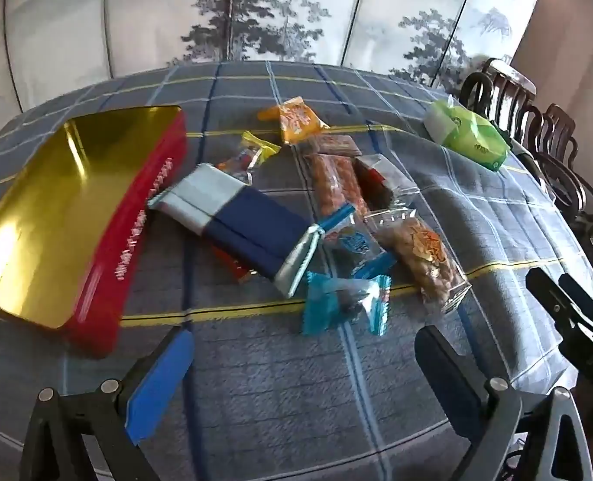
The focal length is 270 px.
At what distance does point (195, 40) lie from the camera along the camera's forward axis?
73.0 cm

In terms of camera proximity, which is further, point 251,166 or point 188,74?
point 188,74

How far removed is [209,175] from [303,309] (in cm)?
12.3

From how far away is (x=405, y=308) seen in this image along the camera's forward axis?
0.183 metres

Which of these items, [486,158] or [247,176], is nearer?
[247,176]

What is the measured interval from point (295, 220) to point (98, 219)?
182mm

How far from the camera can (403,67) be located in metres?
0.995

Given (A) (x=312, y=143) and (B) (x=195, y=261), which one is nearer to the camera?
(B) (x=195, y=261)

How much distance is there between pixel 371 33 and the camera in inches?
33.66

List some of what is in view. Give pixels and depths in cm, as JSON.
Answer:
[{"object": "plaid cloth", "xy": [262, 412], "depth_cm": 12.8}, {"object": "blue candy wrapper", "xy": [346, 303], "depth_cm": 16.2}]

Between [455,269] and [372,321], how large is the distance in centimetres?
9.2

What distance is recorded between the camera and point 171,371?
82mm

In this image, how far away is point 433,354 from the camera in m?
0.082

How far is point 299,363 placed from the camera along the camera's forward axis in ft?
0.494

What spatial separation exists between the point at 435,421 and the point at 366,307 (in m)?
0.097

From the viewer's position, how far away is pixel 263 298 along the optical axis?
174mm

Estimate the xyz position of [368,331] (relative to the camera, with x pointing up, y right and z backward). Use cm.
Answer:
(-6.2, 4.9, -16.9)

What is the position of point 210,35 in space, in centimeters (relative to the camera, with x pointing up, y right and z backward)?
(75.4, -32.1, -72.7)
